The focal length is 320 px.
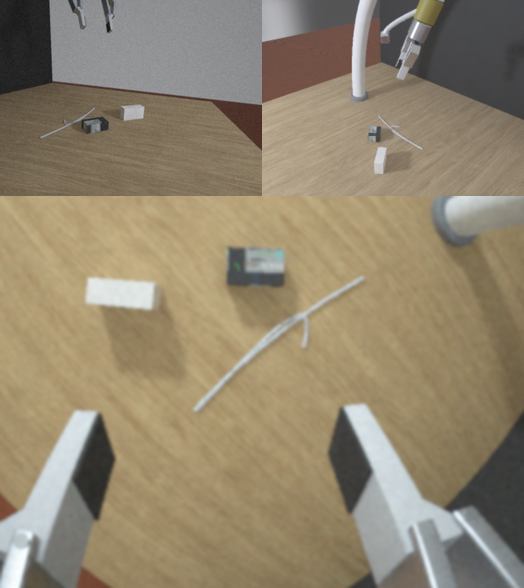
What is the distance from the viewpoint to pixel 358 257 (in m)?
0.385

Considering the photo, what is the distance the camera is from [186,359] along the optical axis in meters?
0.392

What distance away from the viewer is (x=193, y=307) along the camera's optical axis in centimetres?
37.6

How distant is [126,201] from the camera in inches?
12.90

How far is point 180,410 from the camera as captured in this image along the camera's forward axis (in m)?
0.409

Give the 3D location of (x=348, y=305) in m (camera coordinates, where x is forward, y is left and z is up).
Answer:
(0.400, -0.116, 0.110)

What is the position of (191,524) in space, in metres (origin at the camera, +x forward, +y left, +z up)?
(0.459, 0.101, -0.206)

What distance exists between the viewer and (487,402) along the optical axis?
0.478 meters

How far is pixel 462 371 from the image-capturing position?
45.2 centimetres

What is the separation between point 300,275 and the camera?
382 millimetres

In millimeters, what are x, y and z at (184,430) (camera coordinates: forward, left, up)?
(417, 102, -53)

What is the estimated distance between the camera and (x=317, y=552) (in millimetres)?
504
